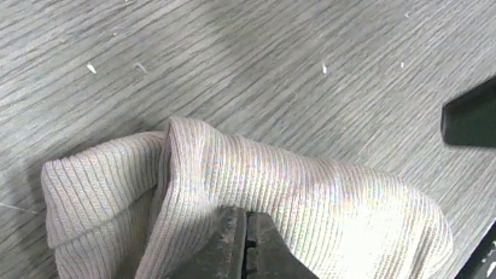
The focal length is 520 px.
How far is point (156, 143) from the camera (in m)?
0.146
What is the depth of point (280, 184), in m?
0.148
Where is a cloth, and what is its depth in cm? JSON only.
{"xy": [136, 193], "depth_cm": 14.1}
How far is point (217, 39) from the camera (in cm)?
18.0
